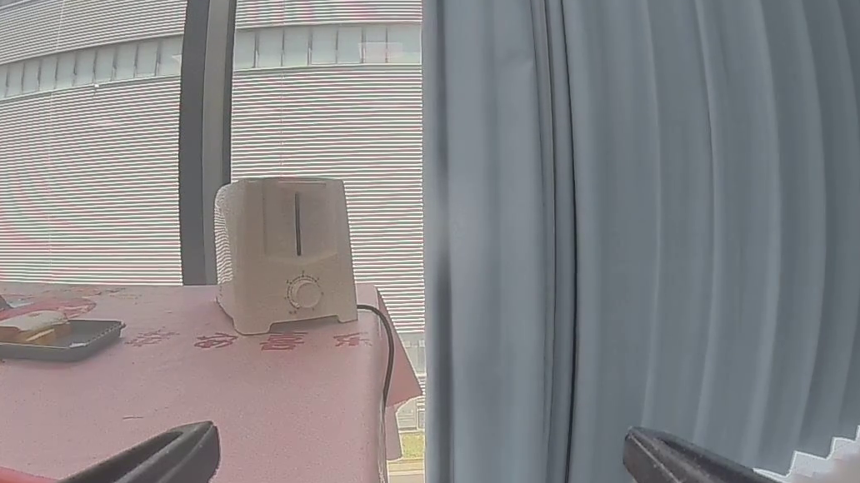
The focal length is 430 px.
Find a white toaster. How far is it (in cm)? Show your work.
Location: (283, 244)
Opposite edges: (274, 177), (289, 322)
Size in pixels = sqrt((289 - 274)**2 + (322 - 177)**2) = 146 px
Physical size ~ 15.2 cm
Depth = focal length * physical size / size in pixels = 430 * 15.2 / 146 = 44.8 cm
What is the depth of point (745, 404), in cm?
99.4
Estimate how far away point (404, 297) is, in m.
1.081
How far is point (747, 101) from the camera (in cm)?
94.6
